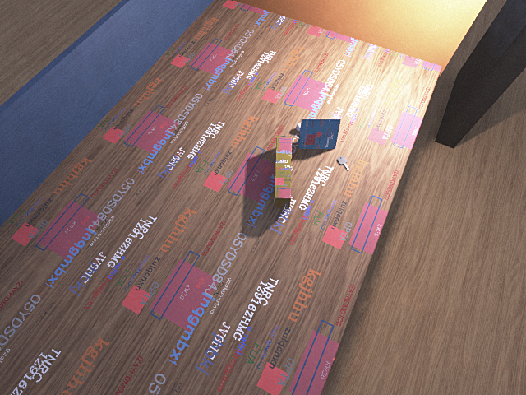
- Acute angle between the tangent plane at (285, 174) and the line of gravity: 90 degrees
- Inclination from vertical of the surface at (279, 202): 1 degree
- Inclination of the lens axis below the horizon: 63 degrees
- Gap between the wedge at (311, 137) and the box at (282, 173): 3 cm
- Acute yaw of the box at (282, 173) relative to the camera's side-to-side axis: 87 degrees
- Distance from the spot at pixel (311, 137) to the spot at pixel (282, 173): 16 cm
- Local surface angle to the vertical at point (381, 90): 90 degrees
